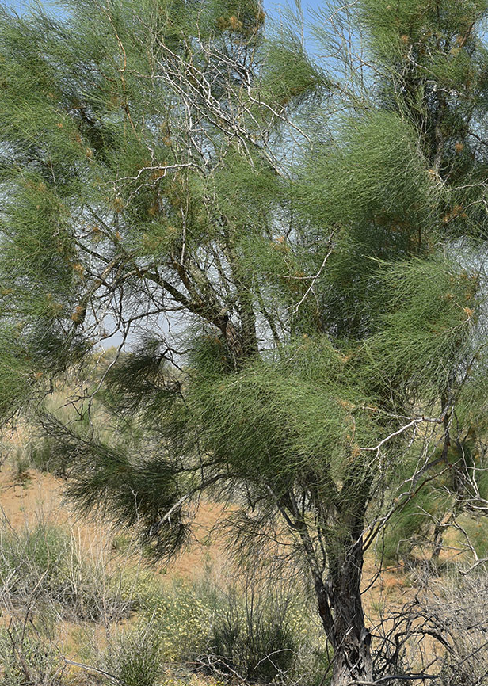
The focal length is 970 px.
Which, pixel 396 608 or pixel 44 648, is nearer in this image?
pixel 44 648

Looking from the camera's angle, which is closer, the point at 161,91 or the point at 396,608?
the point at 161,91

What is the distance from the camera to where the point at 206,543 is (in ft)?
24.1

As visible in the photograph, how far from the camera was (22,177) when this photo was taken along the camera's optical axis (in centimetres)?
651

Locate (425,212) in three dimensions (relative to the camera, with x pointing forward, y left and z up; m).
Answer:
(6.57, -1.23, 0.88)

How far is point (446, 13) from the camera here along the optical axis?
6.99 meters

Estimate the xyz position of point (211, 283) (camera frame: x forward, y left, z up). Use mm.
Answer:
(6932, 229, 428)

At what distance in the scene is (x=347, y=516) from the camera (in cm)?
723

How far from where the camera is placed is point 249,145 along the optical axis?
6782 mm

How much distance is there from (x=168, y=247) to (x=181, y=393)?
5.17 feet

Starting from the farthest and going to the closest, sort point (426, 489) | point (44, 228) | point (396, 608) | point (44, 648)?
point (396, 608) > point (426, 489) > point (44, 648) > point (44, 228)

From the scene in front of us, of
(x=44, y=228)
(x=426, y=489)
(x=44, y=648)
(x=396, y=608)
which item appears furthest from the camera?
(x=396, y=608)

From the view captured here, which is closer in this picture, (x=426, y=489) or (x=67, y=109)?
(x=67, y=109)

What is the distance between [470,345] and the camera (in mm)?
6266

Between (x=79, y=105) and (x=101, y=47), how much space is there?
467mm

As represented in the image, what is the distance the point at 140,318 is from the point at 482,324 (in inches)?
96.3

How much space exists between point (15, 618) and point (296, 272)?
424 cm

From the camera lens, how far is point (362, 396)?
248 inches

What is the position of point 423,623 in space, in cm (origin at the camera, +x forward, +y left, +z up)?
(715, -128, -200)

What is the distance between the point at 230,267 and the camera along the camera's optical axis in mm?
6855

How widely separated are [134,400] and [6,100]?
2538 millimetres

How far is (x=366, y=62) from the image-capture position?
7.01 m

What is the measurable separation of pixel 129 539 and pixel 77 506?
1.23 meters
